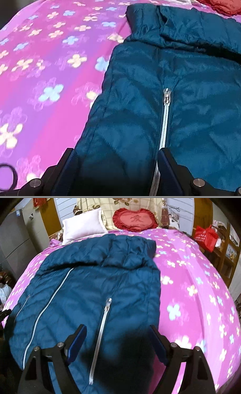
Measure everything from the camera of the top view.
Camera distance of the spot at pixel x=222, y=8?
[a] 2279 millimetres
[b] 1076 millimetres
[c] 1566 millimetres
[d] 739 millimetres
[d]
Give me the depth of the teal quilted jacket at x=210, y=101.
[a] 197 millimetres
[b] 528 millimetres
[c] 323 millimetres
[a]
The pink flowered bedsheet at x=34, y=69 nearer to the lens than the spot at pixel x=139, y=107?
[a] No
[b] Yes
[a]
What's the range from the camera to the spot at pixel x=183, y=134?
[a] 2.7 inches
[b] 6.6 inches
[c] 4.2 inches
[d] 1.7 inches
[b]
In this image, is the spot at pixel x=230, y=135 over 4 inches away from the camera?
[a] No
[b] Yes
[b]
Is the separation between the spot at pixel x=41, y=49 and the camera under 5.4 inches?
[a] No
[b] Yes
[a]
